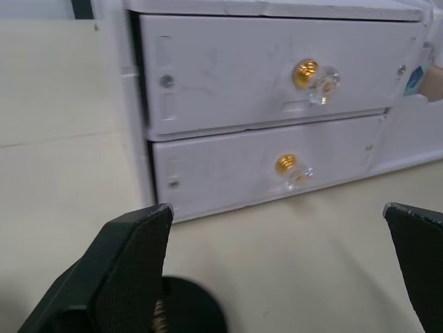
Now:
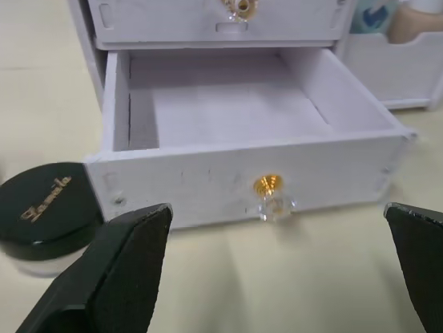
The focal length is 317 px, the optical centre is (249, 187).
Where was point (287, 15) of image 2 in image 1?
[351, 88]
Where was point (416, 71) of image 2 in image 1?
out of view
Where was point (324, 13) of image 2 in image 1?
[384, 83]
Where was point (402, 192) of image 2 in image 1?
out of view
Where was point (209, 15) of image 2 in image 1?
[277, 95]
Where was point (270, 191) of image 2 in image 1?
moved
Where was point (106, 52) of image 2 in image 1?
[149, 138]
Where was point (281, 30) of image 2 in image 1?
[343, 103]
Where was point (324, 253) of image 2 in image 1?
out of view
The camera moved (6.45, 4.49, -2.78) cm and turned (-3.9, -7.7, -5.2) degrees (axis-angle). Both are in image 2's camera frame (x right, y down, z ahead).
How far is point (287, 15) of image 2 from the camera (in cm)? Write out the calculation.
Same point in image 1: (351, 88)
Lens distortion: small
Corrected for the turn = (351, 88) rotated by (3.9, 7.7, 5.2) degrees = (414, 70)
Parallax in x = 414 − 287 = 127 px
Pixels from centre = 414 − 249 = 165 px
Depth = (focal length × move right − pixels from centre × move ahead) / parallax = (317 × 6.45 − 165 × (-2.78)) / 127 = (2044.65 − (-458.7)) / 127 = 2503.35 / 127 = 19.7 cm
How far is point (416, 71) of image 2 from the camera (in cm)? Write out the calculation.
Same point in image 1: out of view, so can't triangulate
Depth by eye ≈ 26.3 cm
